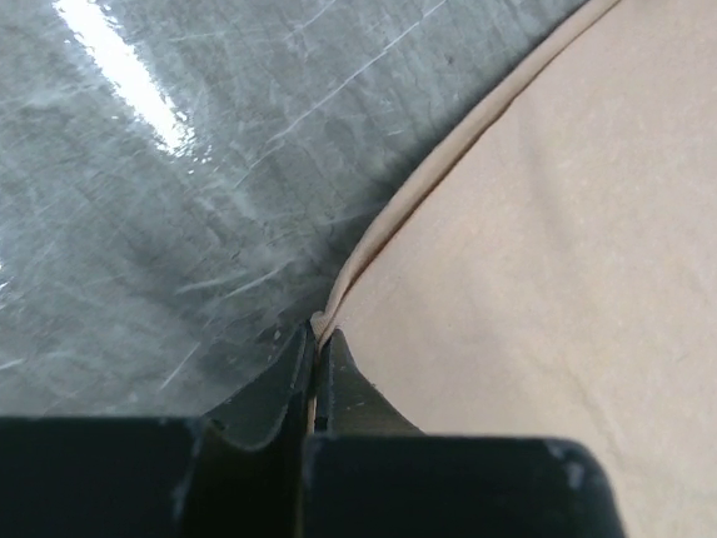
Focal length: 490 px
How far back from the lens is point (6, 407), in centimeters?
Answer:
I'd estimate 14.2 centimeters.
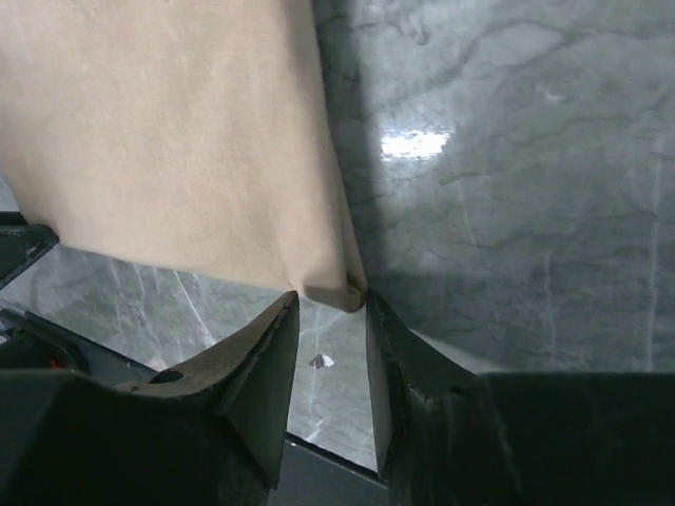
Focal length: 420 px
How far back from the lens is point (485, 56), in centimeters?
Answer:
I'd estimate 9.2 centimeters.
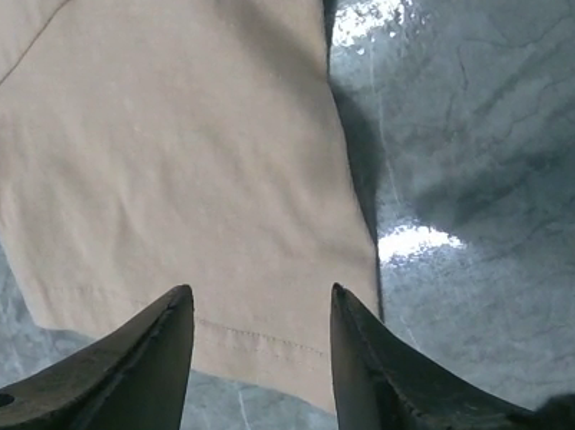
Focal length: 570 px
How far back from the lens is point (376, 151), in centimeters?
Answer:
I'd estimate 17.1 centimeters.
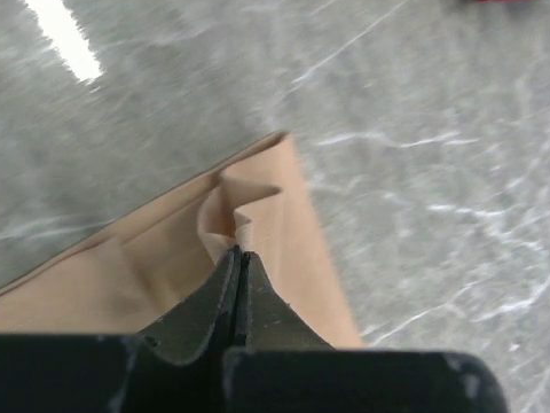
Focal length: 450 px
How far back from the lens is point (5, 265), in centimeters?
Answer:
I'd estimate 17.0 centimeters.
